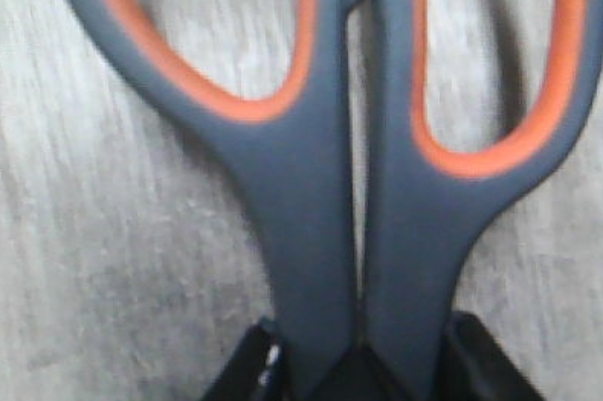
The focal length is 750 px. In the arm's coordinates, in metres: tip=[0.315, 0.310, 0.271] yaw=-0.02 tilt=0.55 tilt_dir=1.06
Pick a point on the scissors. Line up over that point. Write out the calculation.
Scissors: pixel (361, 352)
Going straight down, the gripper lands at: (355, 376)
Error right in the picture ≈ -0.001 m
Error up in the picture ≈ 0.005 m
Picture right, in the arm's axes = (cos(yaw), sin(yaw)) = (cos(-0.02), sin(-0.02)) = (1.000, -0.020)
Picture up, in the arm's axes = (-sin(yaw), cos(yaw)) = (0.020, 1.000)
Move = error right · picture right + error up · picture up = -0.001 · (1.000, -0.020) + 0.005 · (0.020, 1.000) = (-0.001, 0.005) m
Target = tip + move = (0.315, 0.310) + (-0.001, 0.005) = (0.314, 0.315) m
Length of the move = √((-0.001)² + 0.005²) = 0.005 m
Lined up before the move (within 0.02 m)? 0.005 < 0.02, so yes
